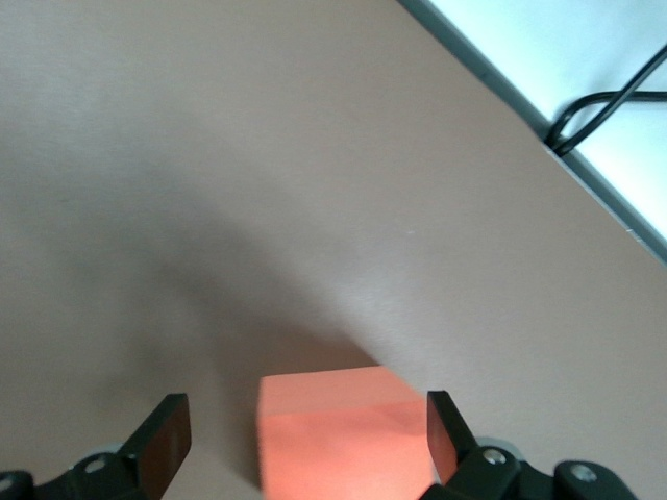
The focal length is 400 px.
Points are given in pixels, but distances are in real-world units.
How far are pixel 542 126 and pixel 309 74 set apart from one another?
0.142 metres

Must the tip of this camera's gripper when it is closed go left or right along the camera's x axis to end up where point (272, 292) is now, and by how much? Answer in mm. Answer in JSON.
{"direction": "left", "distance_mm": 21}

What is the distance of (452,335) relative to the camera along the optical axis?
21.5 cm

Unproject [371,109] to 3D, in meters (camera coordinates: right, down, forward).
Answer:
(0.019, -0.076, 0.217)

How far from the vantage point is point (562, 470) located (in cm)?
9.8

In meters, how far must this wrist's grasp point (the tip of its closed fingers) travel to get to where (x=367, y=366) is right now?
0.051

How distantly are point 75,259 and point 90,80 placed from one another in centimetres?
8.9

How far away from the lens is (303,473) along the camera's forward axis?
14.1cm

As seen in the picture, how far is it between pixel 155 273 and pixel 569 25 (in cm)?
27.7

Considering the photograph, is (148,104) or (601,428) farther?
(601,428)

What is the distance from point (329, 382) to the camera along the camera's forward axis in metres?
0.183

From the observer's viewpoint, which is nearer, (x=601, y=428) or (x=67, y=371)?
(x=67, y=371)

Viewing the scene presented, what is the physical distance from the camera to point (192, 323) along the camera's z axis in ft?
0.643

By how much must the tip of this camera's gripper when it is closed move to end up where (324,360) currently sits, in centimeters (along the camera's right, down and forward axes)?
(0.5, -0.4, 4.0)

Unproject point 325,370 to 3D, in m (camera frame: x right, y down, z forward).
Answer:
(-0.005, 0.060, 0.204)

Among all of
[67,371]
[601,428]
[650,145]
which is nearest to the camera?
[67,371]

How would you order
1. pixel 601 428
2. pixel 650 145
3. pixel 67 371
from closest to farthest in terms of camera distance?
1. pixel 67 371
2. pixel 601 428
3. pixel 650 145

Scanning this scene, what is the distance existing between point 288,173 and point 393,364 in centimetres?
11.3

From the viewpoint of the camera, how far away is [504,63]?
0.236 metres

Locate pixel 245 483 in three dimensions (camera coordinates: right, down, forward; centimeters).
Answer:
(-4.4, 11.3, 19.4)

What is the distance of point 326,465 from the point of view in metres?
0.142

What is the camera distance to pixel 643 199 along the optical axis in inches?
9.53

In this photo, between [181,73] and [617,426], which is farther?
[617,426]

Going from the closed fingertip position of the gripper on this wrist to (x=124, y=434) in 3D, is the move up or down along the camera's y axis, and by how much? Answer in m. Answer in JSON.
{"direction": "down", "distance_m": 0.027}

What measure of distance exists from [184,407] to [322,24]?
0.199 metres

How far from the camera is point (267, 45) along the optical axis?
21.1 cm

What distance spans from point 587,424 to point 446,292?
0.361 feet
